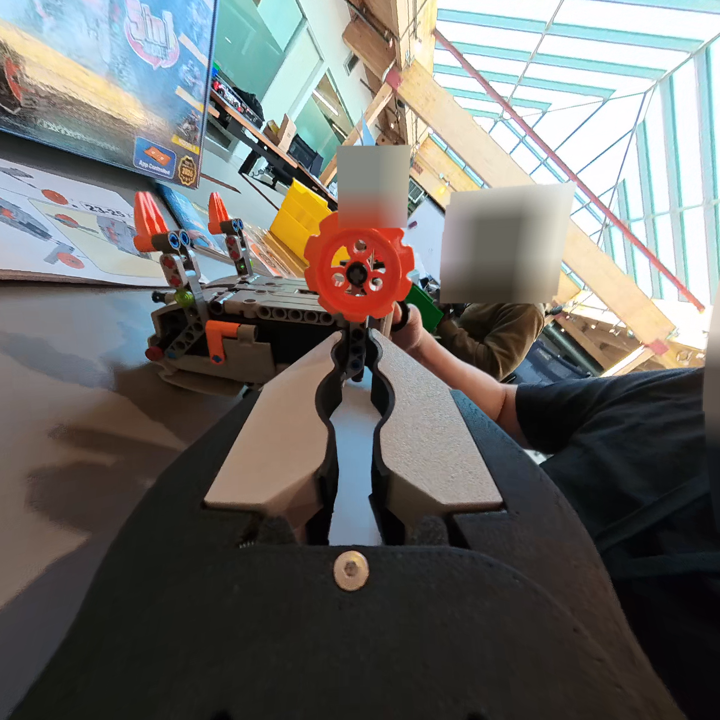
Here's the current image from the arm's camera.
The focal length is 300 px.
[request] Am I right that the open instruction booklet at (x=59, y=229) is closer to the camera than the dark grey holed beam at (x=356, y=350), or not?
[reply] No.
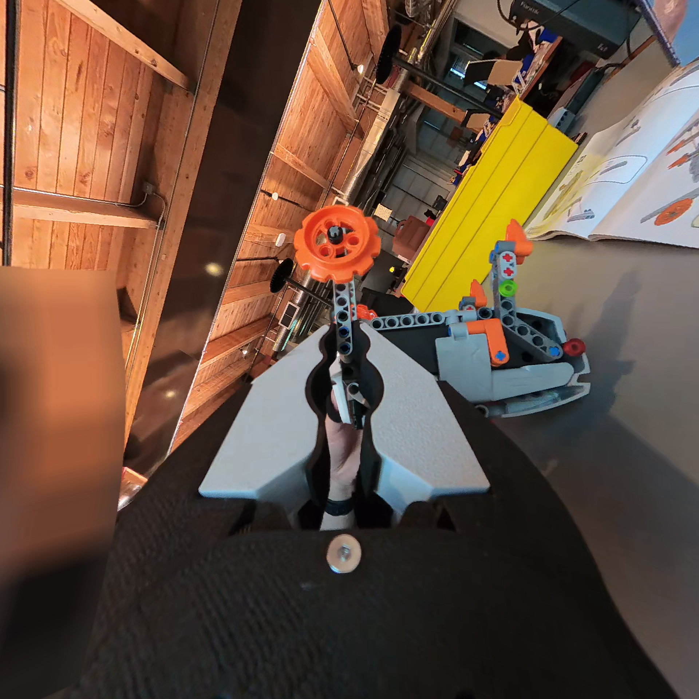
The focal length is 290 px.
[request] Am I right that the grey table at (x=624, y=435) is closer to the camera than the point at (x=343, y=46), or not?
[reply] Yes.
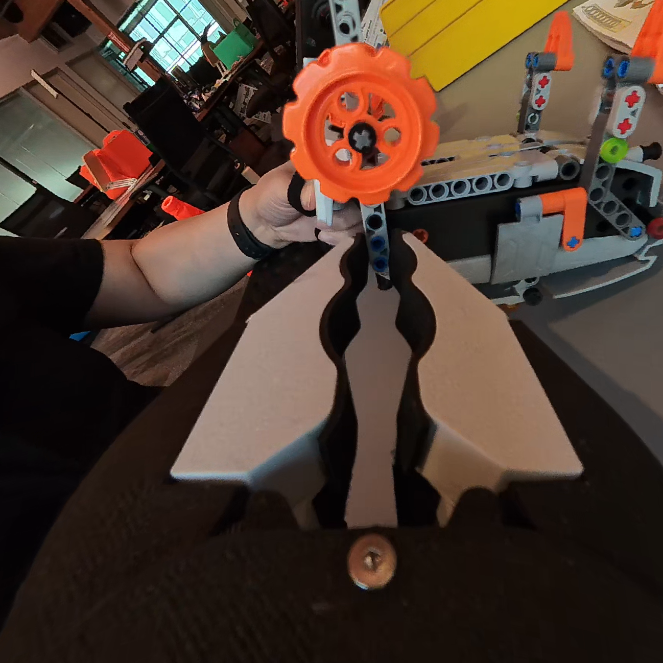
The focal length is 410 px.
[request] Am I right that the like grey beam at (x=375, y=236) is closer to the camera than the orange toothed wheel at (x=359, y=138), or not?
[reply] No.
